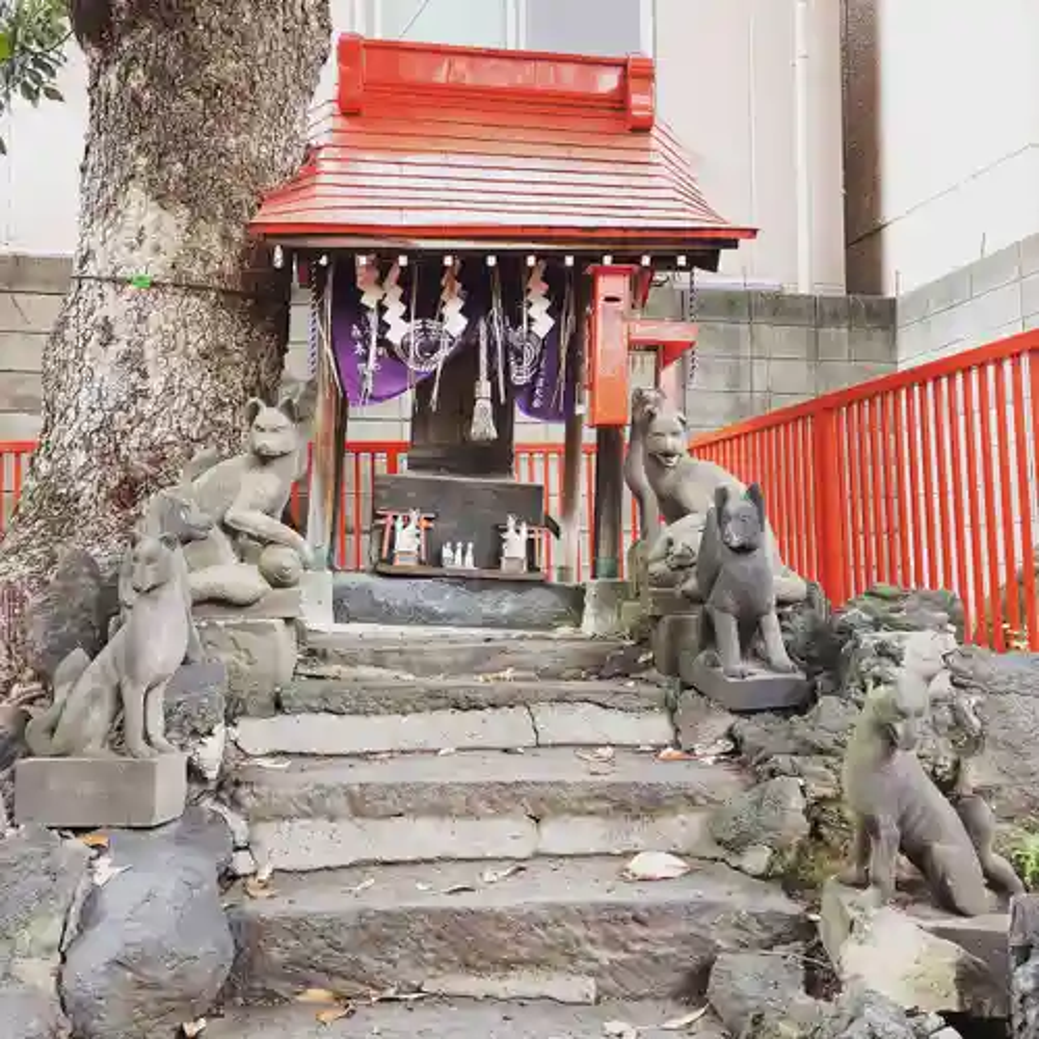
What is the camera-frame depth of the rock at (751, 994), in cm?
346.9
